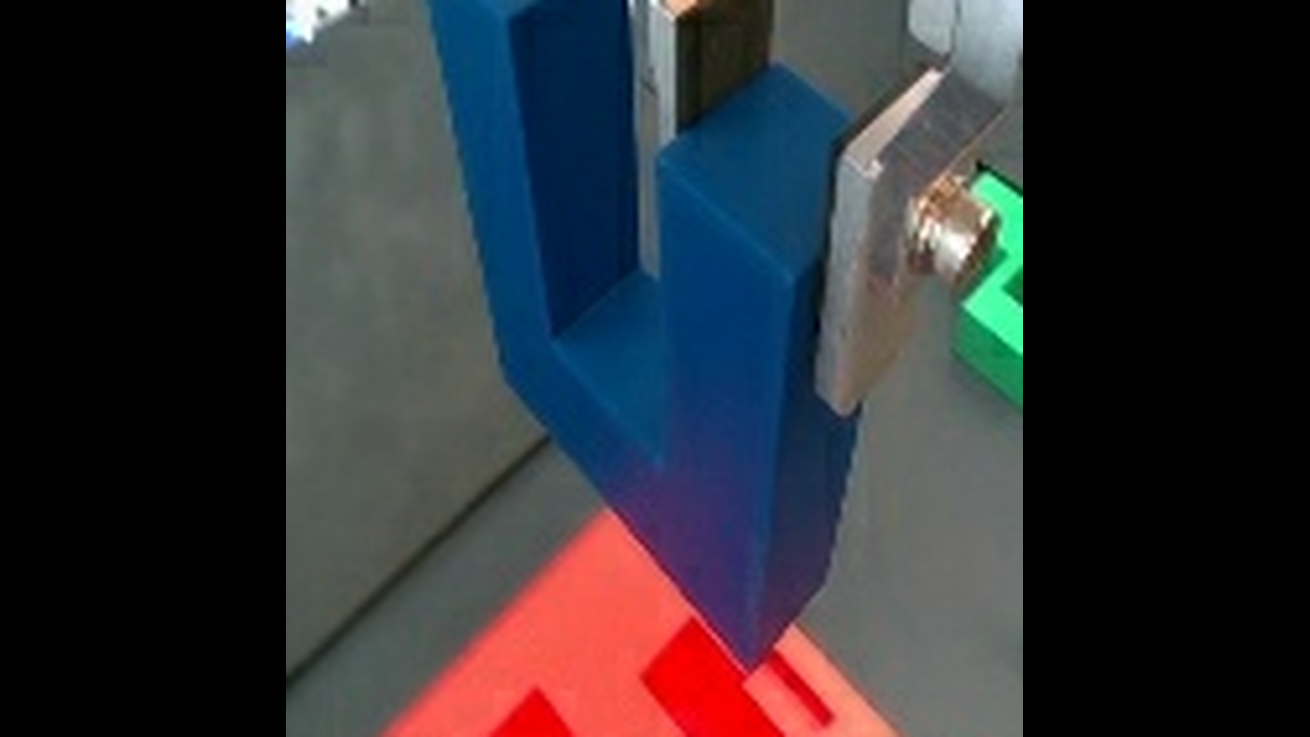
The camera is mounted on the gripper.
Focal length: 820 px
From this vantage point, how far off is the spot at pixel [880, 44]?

64.3 centimetres.

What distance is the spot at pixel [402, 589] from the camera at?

45.7 centimetres.

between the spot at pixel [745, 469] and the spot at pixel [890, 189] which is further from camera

The spot at pixel [745, 469].

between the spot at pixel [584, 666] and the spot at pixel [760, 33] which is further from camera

The spot at pixel [584, 666].

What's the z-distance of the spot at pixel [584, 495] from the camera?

48.3 centimetres.

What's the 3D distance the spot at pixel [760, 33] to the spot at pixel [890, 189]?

4.5 centimetres.

